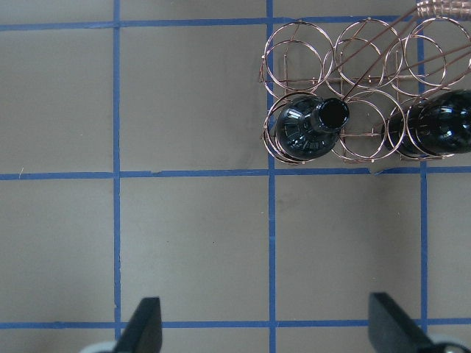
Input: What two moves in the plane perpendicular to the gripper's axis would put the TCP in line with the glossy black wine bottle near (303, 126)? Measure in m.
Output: It's 0.055 m to the right and 0.092 m up.
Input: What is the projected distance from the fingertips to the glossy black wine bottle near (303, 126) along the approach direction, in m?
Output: 0.198 m.
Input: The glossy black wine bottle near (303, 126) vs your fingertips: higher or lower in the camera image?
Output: The glossy black wine bottle near (303, 126) is higher in the camera image.
